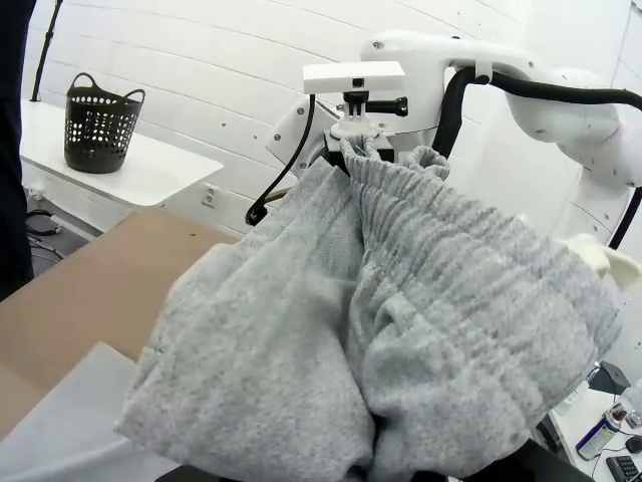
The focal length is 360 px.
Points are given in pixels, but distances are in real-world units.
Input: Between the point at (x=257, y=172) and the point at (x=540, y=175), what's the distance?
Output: Best guess: 1.38 meters.
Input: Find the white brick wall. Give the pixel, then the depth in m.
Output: (x=201, y=111), 1.57 meters
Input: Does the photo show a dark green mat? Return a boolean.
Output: false
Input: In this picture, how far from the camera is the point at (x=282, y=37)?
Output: I'd estimate 1.44 meters.
